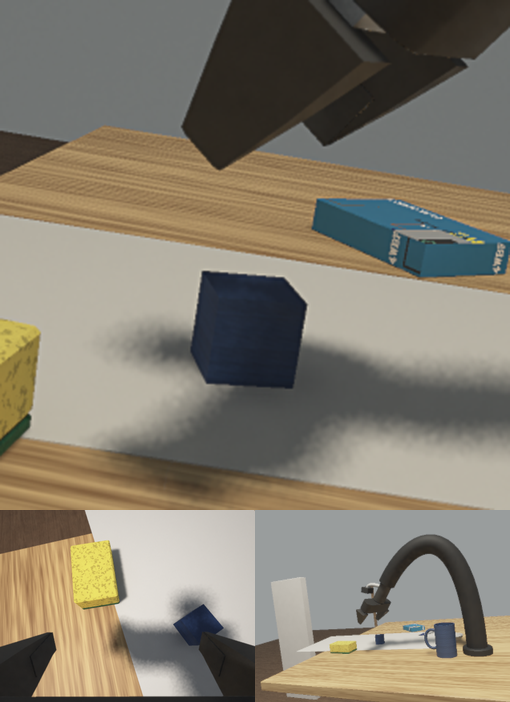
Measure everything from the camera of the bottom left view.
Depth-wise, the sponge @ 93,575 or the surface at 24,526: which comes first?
the sponge @ 93,575
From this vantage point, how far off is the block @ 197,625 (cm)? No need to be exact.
19 centimetres
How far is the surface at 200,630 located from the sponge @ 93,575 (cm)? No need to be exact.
16 centimetres
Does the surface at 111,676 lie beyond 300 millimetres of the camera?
no
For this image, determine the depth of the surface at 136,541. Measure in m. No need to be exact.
0.27 metres
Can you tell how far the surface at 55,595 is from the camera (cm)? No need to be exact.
25 centimetres
